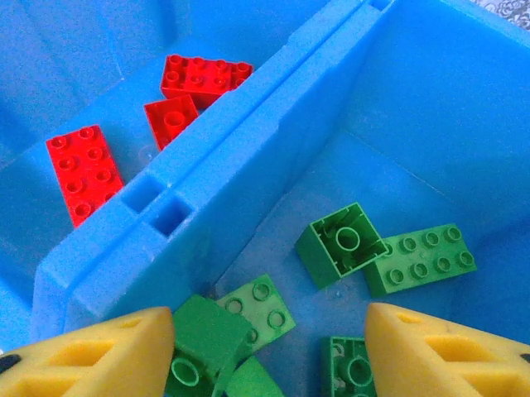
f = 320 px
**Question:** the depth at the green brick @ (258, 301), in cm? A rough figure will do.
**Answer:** about 17 cm

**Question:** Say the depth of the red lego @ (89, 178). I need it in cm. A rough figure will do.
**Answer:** about 19 cm

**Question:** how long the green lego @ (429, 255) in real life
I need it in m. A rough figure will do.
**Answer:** about 0.07 m

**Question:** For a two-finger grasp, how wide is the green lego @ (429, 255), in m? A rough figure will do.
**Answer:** about 0.03 m

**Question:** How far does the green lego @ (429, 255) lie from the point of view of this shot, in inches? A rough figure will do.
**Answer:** about 8 in

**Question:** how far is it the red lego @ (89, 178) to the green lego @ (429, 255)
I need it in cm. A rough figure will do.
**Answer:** about 21 cm

